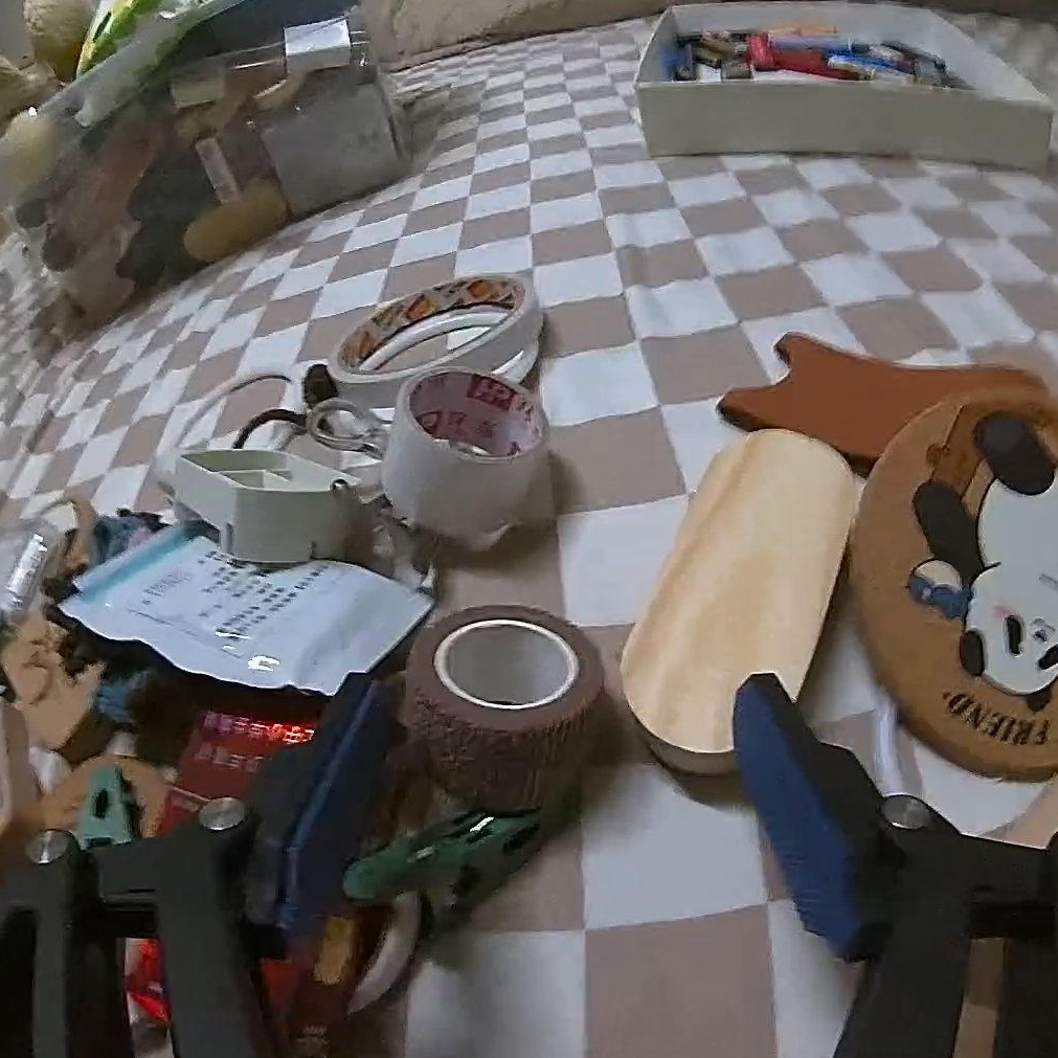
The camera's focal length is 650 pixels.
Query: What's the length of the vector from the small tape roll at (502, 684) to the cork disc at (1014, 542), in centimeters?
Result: 12.4 cm
